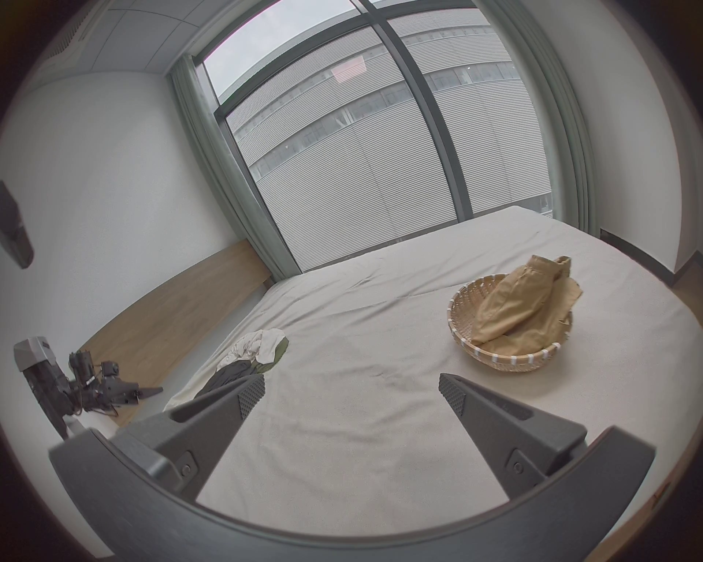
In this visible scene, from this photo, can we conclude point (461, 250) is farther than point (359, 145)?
No

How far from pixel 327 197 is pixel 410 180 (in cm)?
60.7

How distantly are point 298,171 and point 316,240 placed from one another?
55.1 centimetres

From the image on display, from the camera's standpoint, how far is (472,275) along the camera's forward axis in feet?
1.914

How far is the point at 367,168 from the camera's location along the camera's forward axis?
3.859ft

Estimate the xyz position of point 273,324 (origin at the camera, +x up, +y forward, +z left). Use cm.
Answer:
(-21.6, 90.7, 39.0)

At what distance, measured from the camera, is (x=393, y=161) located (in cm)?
112.4

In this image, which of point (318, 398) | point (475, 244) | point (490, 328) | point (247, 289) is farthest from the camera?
point (247, 289)

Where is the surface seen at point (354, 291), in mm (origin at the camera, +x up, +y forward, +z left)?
(-45, 864, -18)

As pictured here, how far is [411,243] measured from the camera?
1.111 metres

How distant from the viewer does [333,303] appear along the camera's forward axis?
85.1 centimetres

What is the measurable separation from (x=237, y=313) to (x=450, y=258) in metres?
1.391

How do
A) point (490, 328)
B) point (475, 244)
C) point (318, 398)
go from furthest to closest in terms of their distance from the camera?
1. point (475, 244)
2. point (318, 398)
3. point (490, 328)

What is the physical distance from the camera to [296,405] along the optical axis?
1.444 feet

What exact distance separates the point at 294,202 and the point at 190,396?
4.622 ft

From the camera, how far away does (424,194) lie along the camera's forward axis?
3.869ft

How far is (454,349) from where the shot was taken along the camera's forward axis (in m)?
0.390

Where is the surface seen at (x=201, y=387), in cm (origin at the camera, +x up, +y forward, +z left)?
(-47.5, 64.2, 67.3)

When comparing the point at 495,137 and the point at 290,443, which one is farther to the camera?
the point at 495,137

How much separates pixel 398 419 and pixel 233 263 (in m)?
1.434

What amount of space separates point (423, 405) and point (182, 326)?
3.944ft

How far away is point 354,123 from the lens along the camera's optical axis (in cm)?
104.5

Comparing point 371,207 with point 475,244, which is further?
point 371,207
